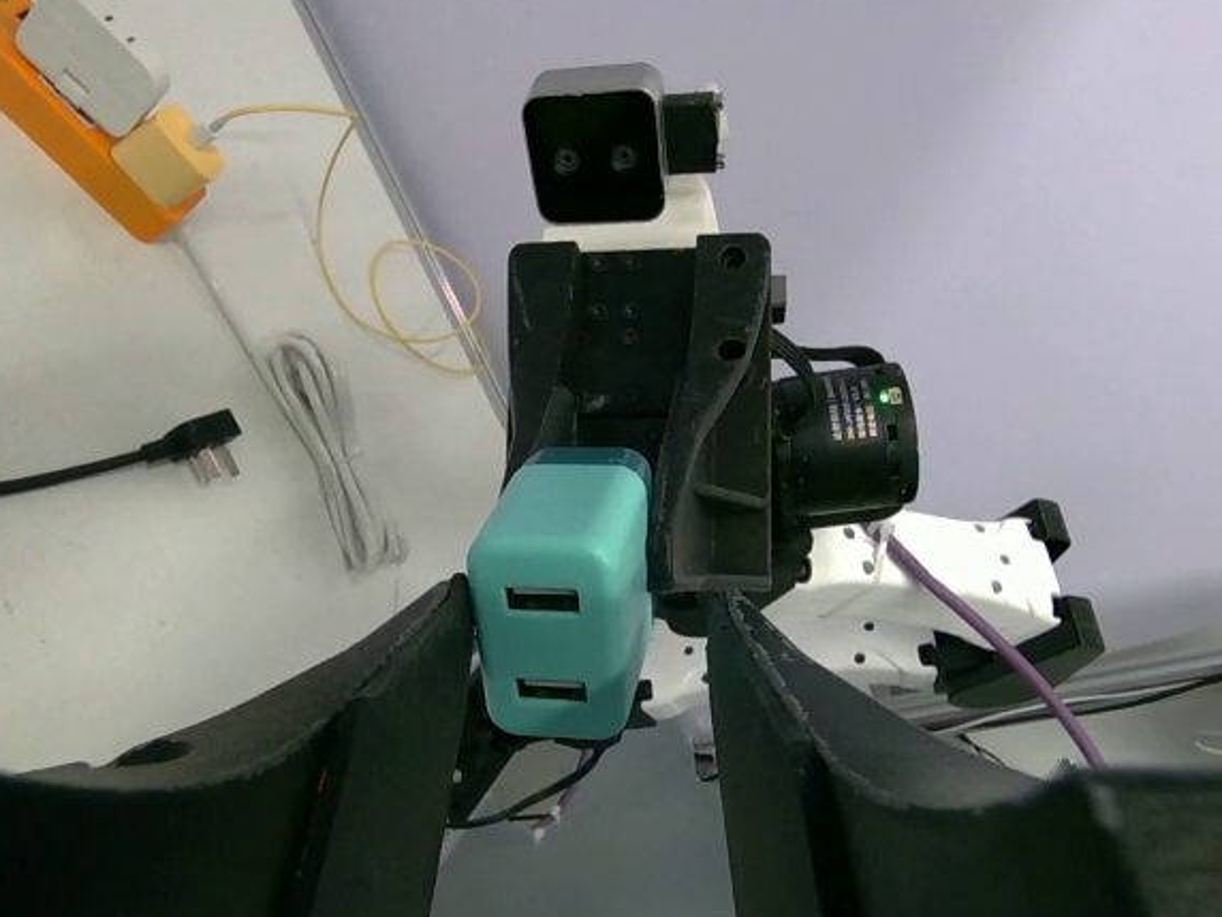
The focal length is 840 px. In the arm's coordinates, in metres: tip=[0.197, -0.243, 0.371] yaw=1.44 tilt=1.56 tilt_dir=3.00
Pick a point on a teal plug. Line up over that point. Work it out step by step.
Teal plug: pixel (556, 556)
Where the gripper would land: (589, 602)
Error right in the picture ≈ -0.017 m
Error up in the picture ≈ -0.002 m
Picture right, in the arm's axes = (cos(yaw), sin(yaw)) = (cos(1.44), sin(1.44)) = (0.130, 0.991)
Picture up, in the arm's axes = (-sin(yaw), cos(yaw)) = (-0.991, 0.130)
Move = error right × picture right + error up × picture up = -0.017 × (0.130, 0.991) + (-0.002) × (-0.991, 0.130) = (0.000, -0.017) m
New position = tip + move = (0.197, -0.243) + (0.000, -0.017) = (0.197, -0.260) m
Length of the move = √(0.000² + (-0.017)²) = 0.017 m
Lined up to begin with (within 0.02 m)? 0.017 < 0.02, so yes
